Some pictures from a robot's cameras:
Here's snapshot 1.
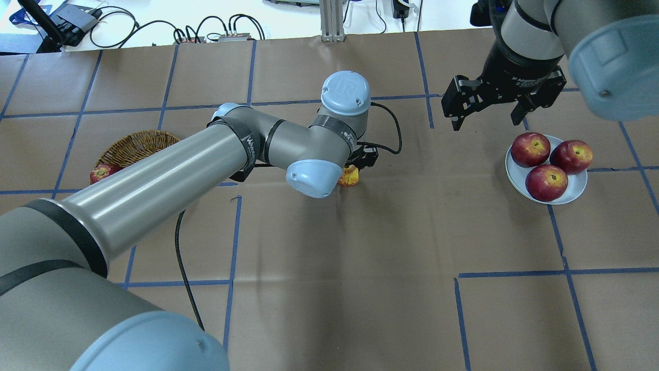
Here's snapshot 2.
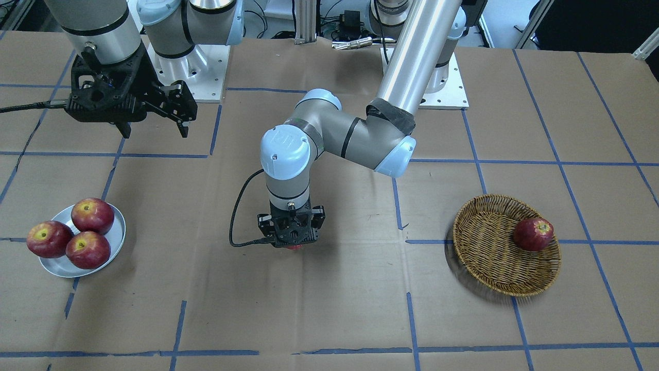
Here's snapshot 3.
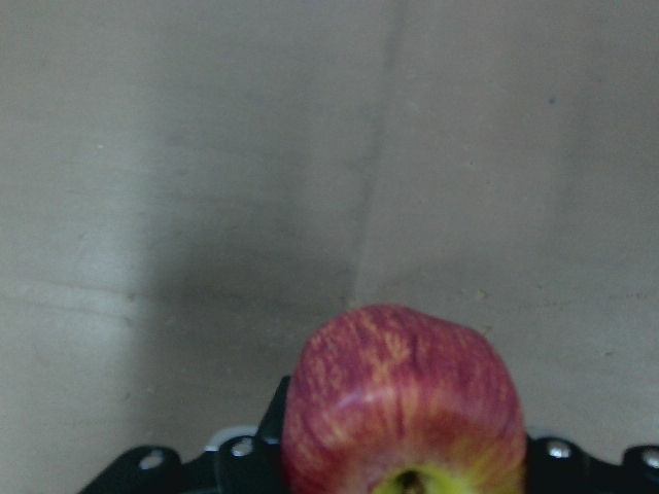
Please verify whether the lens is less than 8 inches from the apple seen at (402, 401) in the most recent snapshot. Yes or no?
Yes.
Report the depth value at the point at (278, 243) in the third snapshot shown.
7.3 inches.
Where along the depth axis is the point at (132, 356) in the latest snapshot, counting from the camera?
7.6 inches.
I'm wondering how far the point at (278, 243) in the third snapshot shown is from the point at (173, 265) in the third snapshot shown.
1.7 inches.
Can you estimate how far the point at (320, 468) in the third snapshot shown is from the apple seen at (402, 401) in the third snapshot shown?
0.9 inches.
